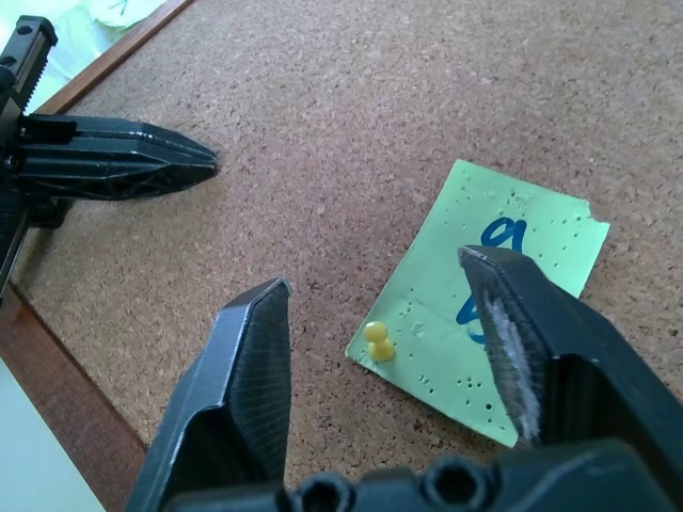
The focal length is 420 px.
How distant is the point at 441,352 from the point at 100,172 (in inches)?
6.01

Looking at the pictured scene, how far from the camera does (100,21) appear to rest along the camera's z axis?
0.290 metres

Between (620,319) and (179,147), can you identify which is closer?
(620,319)

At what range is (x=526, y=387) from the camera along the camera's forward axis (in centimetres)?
7.0

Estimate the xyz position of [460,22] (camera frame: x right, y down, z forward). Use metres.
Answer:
(0.059, -0.111, 0.197)

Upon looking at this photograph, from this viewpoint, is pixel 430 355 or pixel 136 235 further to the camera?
pixel 136 235

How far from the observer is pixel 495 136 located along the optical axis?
0.160m

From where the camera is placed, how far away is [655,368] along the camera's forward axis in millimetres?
110

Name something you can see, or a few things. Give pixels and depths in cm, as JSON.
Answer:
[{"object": "yellow pushpin", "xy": [376, 338], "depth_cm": 12.2}, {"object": "green note", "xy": [440, 322], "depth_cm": 13.0}]

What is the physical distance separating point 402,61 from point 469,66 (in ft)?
0.100

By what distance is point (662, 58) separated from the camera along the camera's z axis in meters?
0.159

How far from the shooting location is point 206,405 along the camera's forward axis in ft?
0.210

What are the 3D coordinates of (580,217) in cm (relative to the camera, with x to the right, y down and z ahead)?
(7.9, -1.3, 13.5)

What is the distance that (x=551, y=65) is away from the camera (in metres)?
0.171

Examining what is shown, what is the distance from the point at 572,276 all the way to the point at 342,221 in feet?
0.258

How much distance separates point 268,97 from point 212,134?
33 millimetres

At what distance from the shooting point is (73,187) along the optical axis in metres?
0.178
